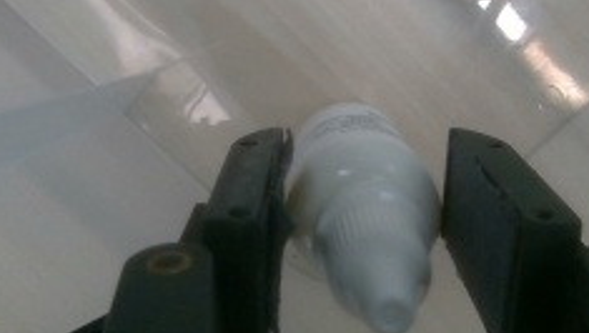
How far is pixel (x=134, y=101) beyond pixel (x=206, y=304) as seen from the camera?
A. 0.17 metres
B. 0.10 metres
B.
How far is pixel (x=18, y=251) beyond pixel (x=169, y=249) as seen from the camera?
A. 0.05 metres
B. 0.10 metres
B.
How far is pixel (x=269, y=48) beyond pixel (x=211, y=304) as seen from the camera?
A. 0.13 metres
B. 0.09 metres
B.
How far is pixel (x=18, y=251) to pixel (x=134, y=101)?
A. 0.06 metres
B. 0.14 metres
A.
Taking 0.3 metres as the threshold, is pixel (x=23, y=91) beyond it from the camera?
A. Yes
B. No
B.
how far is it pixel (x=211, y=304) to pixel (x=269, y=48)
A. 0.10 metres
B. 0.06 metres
A.
